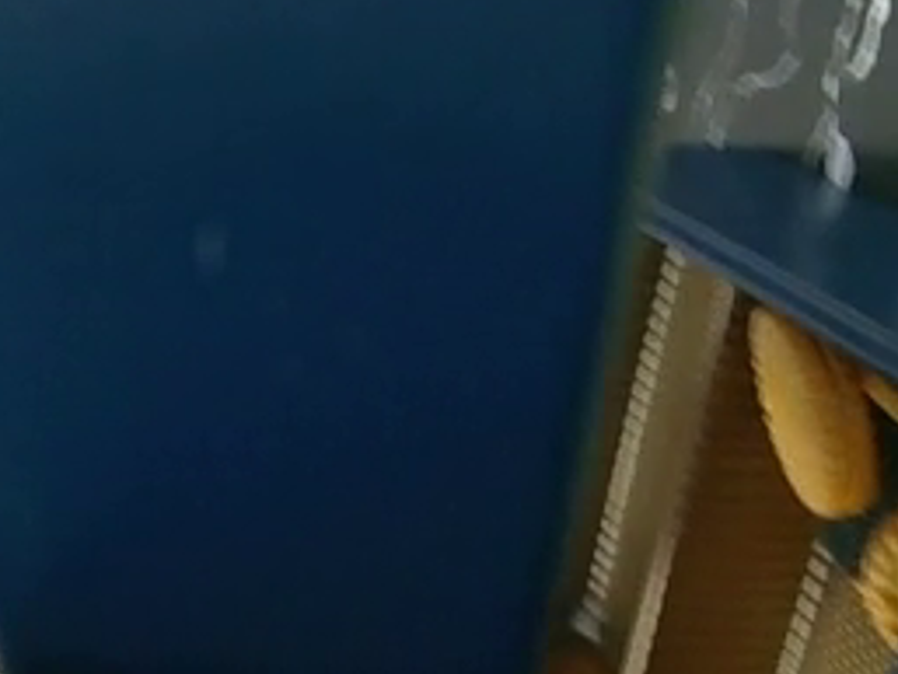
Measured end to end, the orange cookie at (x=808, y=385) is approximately 1.7 inches.
